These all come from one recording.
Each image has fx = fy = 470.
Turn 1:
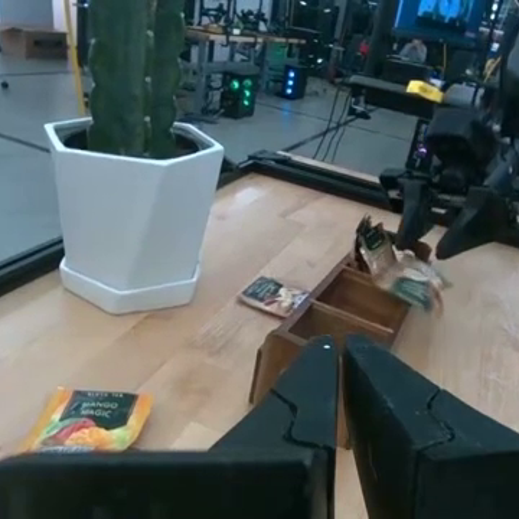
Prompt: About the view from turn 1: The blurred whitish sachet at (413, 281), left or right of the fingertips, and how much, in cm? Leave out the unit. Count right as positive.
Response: 9.4

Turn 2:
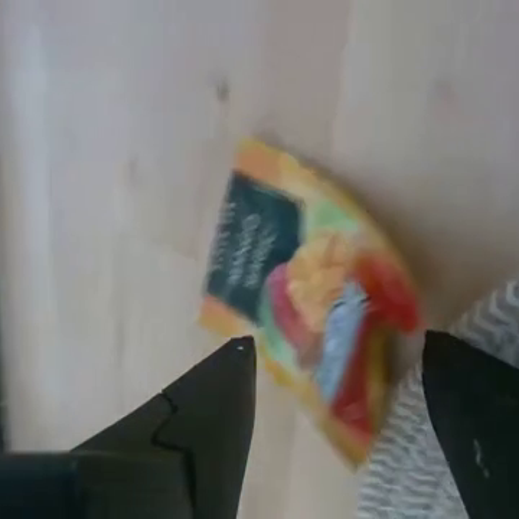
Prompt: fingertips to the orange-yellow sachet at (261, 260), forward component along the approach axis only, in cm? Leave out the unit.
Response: 3.0

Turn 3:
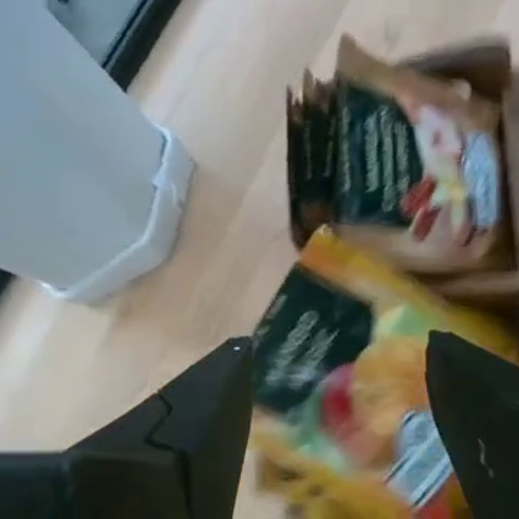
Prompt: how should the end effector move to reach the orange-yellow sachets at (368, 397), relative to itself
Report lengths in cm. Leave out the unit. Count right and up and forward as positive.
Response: (1.1, -2.4, 1.3)

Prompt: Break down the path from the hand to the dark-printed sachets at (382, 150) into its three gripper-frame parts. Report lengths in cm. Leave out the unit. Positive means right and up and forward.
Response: (1.8, 3.9, 5.3)

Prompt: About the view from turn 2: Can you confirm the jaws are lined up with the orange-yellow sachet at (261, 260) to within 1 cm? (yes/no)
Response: no

